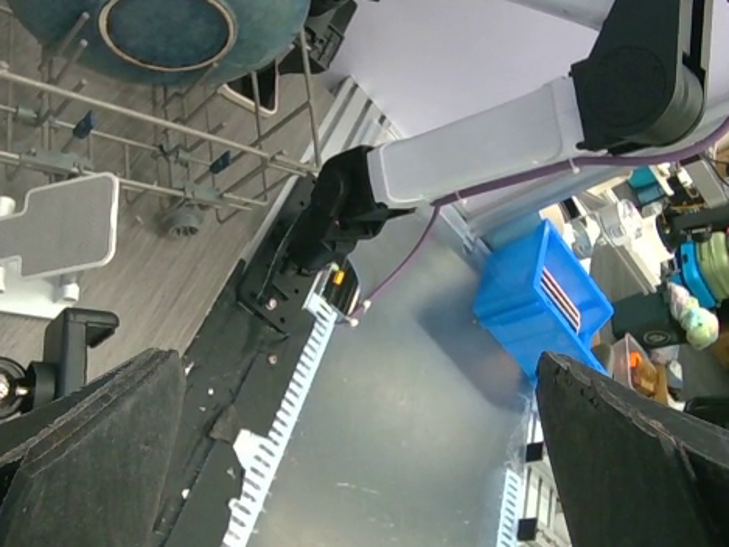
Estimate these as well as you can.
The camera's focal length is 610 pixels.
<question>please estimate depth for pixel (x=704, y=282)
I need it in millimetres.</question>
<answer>4231 mm or so.</answer>
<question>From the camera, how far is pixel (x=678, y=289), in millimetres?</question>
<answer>The camera is 3636 mm from pixel (x=678, y=289).</answer>
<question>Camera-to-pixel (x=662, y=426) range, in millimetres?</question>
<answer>Approximately 90 mm.</answer>
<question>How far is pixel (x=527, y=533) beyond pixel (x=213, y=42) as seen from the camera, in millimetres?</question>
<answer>My estimate is 323 mm.</answer>
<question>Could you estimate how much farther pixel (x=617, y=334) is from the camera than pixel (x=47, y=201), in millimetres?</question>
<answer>Pixel (x=617, y=334) is 3233 mm farther back.</answer>
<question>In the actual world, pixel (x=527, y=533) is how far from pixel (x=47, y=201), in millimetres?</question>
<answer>Around 684 mm, point to point.</answer>
